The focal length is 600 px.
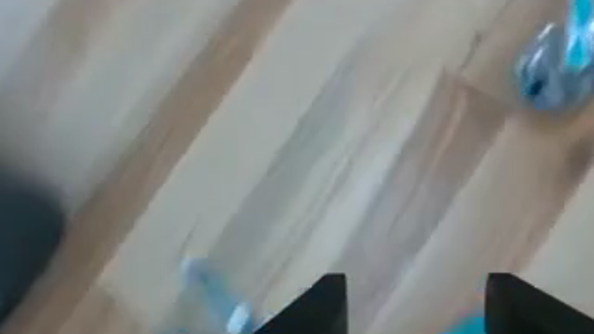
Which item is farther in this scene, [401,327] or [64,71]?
[64,71]

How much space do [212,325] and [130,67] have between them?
0.152 metres

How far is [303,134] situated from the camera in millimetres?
306

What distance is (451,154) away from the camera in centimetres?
27.9

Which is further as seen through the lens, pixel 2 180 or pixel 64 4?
pixel 64 4

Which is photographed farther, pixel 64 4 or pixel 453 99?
pixel 64 4

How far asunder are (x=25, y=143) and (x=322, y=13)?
0.183m

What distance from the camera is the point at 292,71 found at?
31.7 centimetres

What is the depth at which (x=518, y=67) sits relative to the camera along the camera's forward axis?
27.1cm

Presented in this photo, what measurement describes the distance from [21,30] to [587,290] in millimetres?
346

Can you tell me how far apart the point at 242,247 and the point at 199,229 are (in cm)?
2.6

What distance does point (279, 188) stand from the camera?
302mm

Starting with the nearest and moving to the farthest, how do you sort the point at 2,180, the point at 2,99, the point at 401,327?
the point at 401,327 < the point at 2,180 < the point at 2,99

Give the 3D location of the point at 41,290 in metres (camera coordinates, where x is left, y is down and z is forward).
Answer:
(0.133, 0.066, 0.329)

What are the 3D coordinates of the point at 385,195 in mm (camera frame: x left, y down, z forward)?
(-42, 14, 284)

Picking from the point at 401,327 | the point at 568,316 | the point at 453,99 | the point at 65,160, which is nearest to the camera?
the point at 568,316

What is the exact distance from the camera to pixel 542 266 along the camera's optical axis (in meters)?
0.253

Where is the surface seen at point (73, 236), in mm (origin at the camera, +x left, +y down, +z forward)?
(118, 37, 332)

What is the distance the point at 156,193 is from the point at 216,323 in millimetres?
76

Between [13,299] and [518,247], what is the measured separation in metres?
0.255

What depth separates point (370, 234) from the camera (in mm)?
281

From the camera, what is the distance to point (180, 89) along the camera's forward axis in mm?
336

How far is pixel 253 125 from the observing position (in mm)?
316
